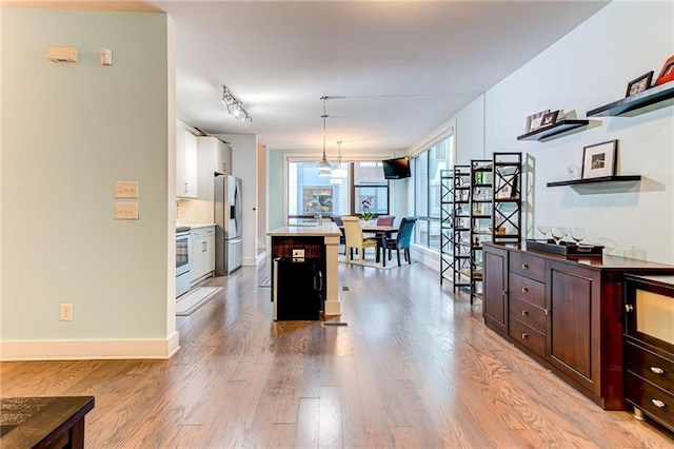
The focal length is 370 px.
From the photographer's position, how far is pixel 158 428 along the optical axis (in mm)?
1881

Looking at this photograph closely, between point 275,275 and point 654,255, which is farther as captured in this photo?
point 275,275

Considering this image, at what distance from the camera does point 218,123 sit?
253 inches

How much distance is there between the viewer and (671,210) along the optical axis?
7.14ft

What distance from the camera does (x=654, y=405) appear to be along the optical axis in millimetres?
1831

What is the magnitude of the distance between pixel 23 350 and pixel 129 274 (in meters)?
0.94

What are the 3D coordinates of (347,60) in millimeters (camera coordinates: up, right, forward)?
(1593, 97, 3633)

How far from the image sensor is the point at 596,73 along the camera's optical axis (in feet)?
9.08

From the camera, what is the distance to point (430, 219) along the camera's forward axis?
7605 mm

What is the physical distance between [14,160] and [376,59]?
10.2 feet

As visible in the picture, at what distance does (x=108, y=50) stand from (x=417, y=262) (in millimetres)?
6368

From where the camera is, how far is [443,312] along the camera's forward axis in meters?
4.03

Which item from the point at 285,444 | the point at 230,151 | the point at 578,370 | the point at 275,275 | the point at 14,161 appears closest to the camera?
the point at 285,444

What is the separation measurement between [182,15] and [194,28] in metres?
0.21

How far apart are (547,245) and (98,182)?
3.34 meters

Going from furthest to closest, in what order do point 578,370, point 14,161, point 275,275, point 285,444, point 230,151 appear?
point 230,151, point 275,275, point 14,161, point 578,370, point 285,444

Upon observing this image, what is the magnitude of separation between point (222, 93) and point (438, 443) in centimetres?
436

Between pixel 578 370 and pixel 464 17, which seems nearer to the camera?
pixel 578 370

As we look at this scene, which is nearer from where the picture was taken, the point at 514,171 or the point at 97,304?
the point at 97,304

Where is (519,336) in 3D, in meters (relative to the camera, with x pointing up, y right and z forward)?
(-0.88, 1.43, 2.92)

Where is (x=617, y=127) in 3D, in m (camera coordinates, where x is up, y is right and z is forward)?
(0.67, 1.93, 2.57)

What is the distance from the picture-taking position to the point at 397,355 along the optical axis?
2.82 metres

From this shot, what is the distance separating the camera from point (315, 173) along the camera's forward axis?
957 centimetres
